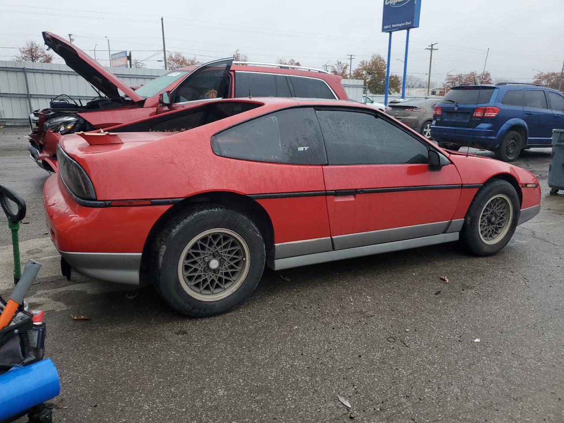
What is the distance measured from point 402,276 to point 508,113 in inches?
317

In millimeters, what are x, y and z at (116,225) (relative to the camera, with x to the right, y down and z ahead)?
(-1030, 86, 2670)

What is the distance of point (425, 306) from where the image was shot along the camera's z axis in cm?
329

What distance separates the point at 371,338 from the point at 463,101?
29.1ft

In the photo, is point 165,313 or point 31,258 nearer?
point 165,313

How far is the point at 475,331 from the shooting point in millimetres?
2943

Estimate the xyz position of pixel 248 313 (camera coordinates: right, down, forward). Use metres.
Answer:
(-0.24, 0.74, 3.13)

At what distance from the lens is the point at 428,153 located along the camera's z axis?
3846 mm

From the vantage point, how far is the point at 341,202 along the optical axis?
3396 mm

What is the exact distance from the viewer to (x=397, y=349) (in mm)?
2707

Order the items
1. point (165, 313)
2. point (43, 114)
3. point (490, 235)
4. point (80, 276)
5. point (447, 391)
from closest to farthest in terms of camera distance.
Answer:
point (447, 391) < point (165, 313) < point (80, 276) < point (490, 235) < point (43, 114)

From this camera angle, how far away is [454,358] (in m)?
2.63

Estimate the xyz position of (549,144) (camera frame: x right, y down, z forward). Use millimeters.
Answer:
(6754, -1687, 10836)

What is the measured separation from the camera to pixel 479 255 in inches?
172

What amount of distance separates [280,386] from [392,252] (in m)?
2.50

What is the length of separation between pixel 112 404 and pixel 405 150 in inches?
117

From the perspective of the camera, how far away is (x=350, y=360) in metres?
2.58

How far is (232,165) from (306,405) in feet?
5.29

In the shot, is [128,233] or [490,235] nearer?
[128,233]

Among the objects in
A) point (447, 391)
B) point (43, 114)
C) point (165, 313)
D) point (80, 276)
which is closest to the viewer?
point (447, 391)

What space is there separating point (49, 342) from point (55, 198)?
99 centimetres

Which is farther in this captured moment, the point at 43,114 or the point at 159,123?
the point at 43,114

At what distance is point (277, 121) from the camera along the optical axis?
3293 mm
